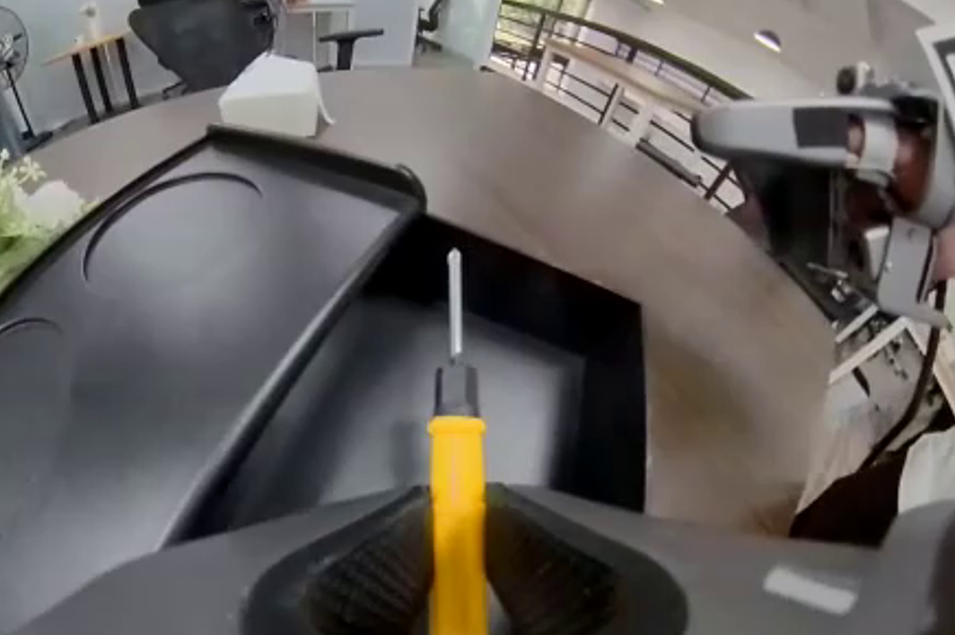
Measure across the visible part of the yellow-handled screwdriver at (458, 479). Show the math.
True size ≈ 1.8 cm
Edge pixels: (430, 479), (485, 479)
Size in pixels = 485 - 430 = 55 px
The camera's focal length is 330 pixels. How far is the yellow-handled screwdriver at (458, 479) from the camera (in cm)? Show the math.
Distance from the camera = focal length · true size / size in pixels = 330 · 1.8 / 55 = 10.8 cm
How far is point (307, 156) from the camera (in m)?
0.14
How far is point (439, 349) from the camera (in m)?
0.17
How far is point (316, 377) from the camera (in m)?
0.15
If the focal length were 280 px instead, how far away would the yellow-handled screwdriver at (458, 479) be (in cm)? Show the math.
Distance from the camera = focal length · true size / size in pixels = 280 · 1.8 / 55 = 9.2 cm
